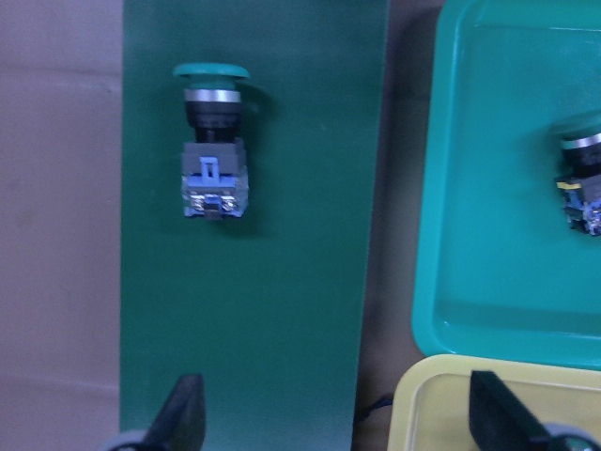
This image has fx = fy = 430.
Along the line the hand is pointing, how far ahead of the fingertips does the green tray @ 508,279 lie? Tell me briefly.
About 16.0 centimetres, forward only.
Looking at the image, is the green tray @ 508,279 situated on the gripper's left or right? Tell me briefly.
From what I can see, right.
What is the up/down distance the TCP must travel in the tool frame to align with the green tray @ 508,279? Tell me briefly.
Should be 0.4 centimetres up.
